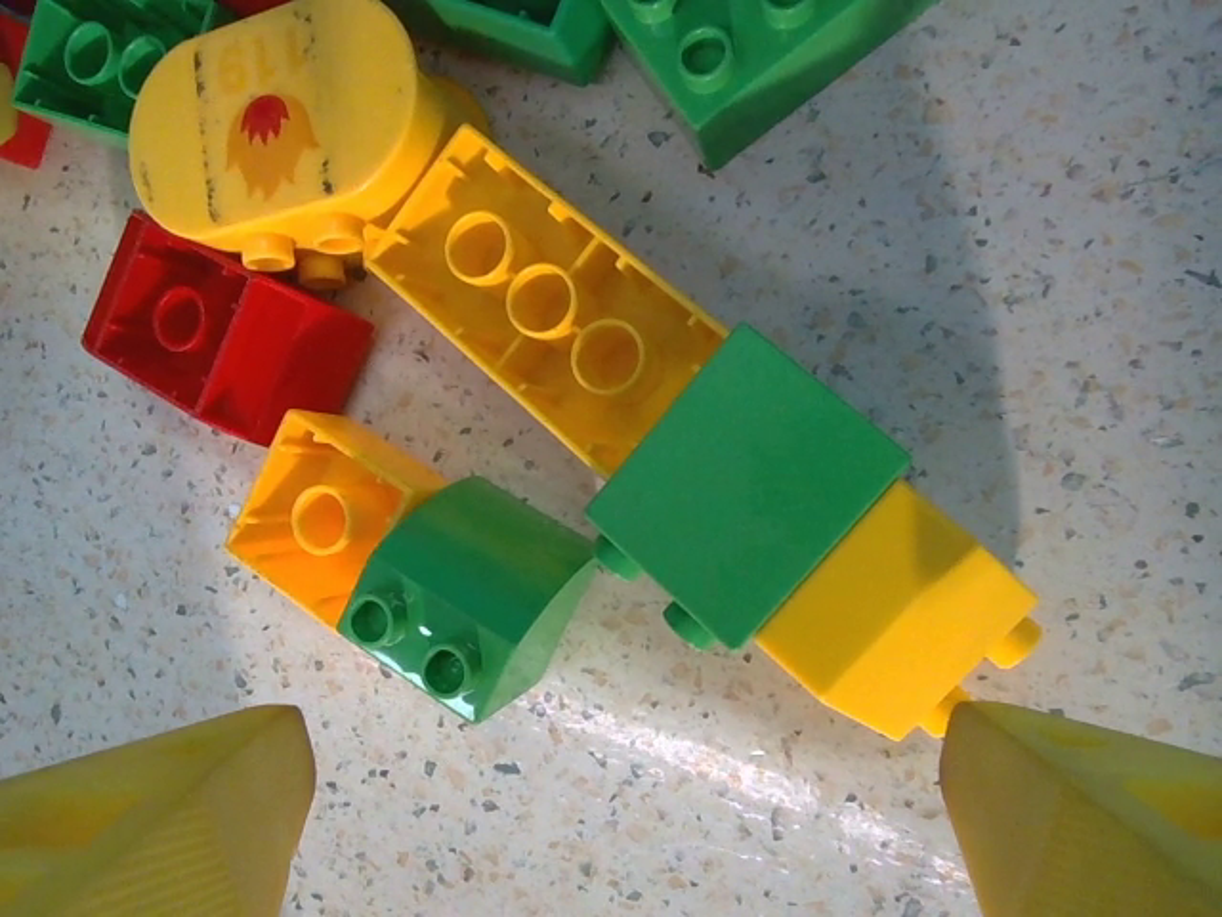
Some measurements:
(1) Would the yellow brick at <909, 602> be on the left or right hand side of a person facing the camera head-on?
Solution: left
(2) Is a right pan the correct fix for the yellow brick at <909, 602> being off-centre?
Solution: yes
